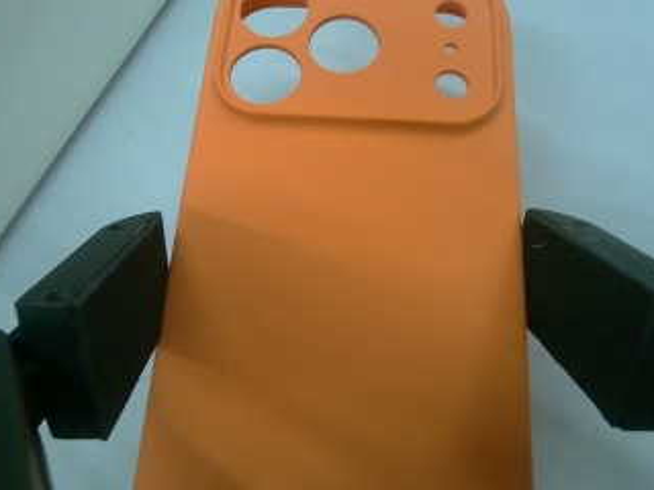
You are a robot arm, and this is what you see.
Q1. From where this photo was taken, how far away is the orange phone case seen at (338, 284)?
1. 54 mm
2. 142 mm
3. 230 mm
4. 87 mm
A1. 4. 87 mm

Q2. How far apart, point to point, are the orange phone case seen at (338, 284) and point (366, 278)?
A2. 6 mm

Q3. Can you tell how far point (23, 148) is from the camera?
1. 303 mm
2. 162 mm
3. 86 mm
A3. 2. 162 mm

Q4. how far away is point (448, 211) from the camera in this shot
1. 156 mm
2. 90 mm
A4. 2. 90 mm

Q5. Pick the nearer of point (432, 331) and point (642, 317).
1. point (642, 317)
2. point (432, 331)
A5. 1. point (642, 317)

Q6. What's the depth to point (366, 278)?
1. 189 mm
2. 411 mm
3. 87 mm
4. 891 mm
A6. 3. 87 mm

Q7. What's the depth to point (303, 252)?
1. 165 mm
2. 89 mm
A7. 2. 89 mm

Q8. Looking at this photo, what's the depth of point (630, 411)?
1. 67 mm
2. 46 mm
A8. 1. 67 mm

